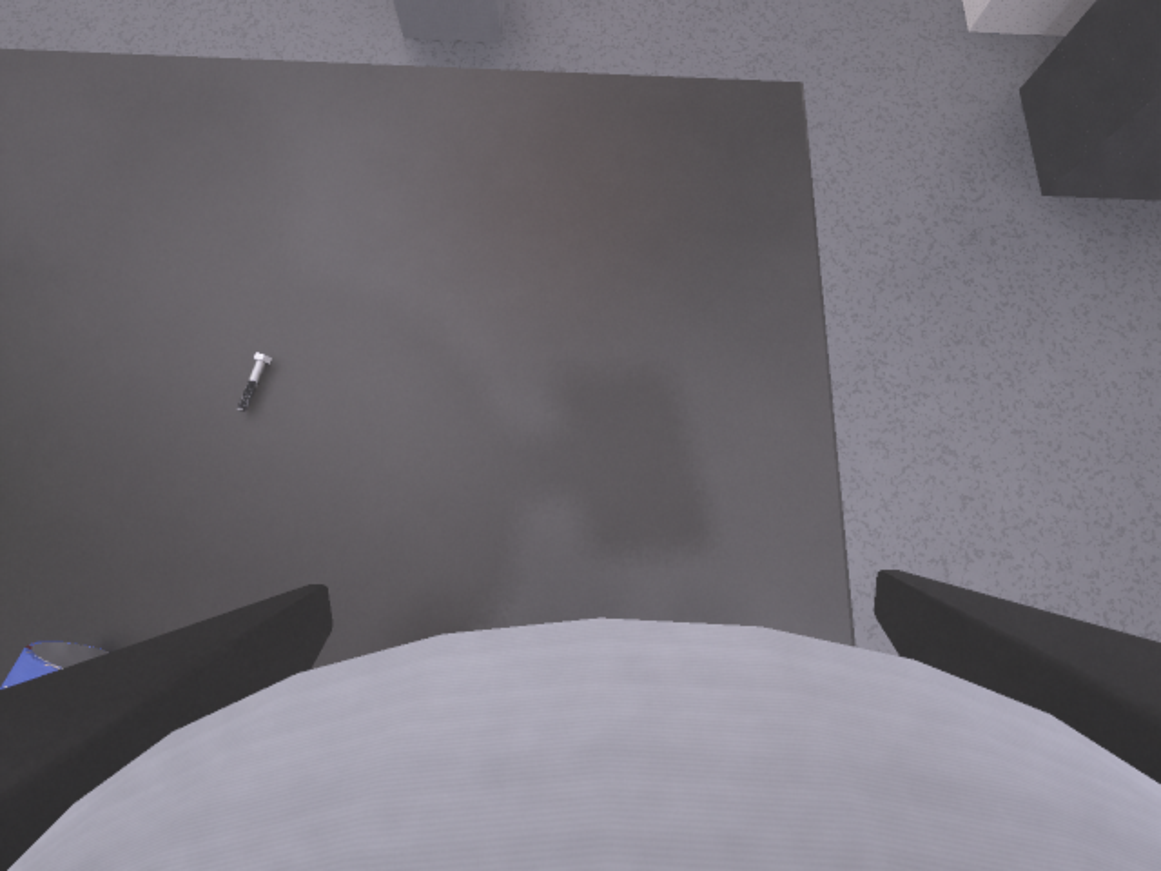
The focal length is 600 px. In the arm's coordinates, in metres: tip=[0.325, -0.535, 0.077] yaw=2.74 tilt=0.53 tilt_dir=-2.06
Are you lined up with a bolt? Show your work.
Bolt: pixel (254, 380)
Spot straight below the gripper: (588, 603)
Gap right in the picture ≈ -0.101 m
Gap up in the picture ≈ 0.069 m
Picture right, in the arm's axes = (cos(yaw), sin(yaw)) = (cos(2.74), sin(2.74)) = (-0.920, 0.391)
Picture up, in the arm's axes = (-sin(yaw), cos(yaw)) = (-0.391, -0.920)
Move = gap right · picture right + gap up · picture up = -0.101 · (-0.920, 0.391) + 0.069 · (-0.391, -0.920) = (0.066, -0.103) m
Target = tip + move = (0.325, -0.535) + (0.066, -0.103) = (0.391, -0.638) m
Length of the move = √(0.066² + (-0.103)²) = 0.122 m
Lined up (within 0.02 m)? 0.122 ≥ 0.02, so no
